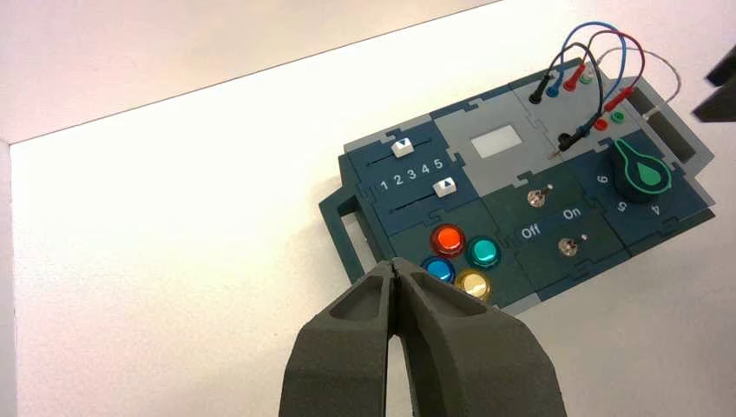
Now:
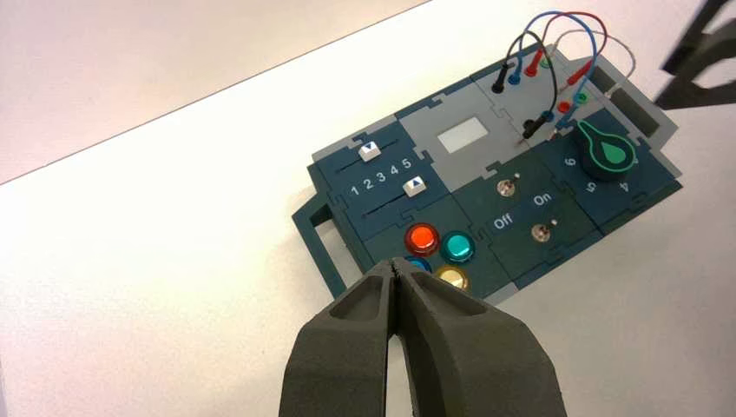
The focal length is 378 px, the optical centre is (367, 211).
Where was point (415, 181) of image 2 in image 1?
[446, 181]
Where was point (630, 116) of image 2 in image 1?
[667, 141]
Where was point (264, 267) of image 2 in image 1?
[282, 252]
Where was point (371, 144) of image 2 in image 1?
[405, 140]
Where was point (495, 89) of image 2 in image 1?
[532, 99]
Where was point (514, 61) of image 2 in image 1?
[554, 73]
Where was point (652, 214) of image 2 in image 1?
[676, 241]
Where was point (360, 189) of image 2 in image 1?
[390, 184]
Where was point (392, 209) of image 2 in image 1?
[421, 208]
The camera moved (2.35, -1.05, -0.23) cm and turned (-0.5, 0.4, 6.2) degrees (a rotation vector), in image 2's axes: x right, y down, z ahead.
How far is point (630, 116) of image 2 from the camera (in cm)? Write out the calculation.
Same point in image 1: (667, 141)
Lens distortion: small
Without the rotation = (667, 141) rotated by (0.5, -0.4, -6.2) degrees = (654, 106)
Parallax in x = 654 - 630 = 24 px
Pixels from centre = 654 - 367 = 287 px
Depth = (focal length * move right - pixels from centre * move ahead) / parallax = (378 * 2.35 - 287 * (-0.23)) / 24 = (888.3 - (-66.01)) / 24 = 954.31 / 24 = 39.8 cm
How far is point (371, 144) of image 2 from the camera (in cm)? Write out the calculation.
Same point in image 1: (405, 140)
Lens distortion: small
Without the rotation = (405, 140) rotated by (0.5, -0.4, -6.2) degrees = (394, 133)
Parallax in x = 394 - 371 = 23 px
Pixels from centre = 394 - 367 = 27 px
Depth = (focal length * move right - pixels from centre * move ahead) / parallax = (378 * 2.35 - 27 * (-0.23)) / 23 = (888.3 - (-6.21)) / 23 = 894.51 / 23 = 38.9 cm
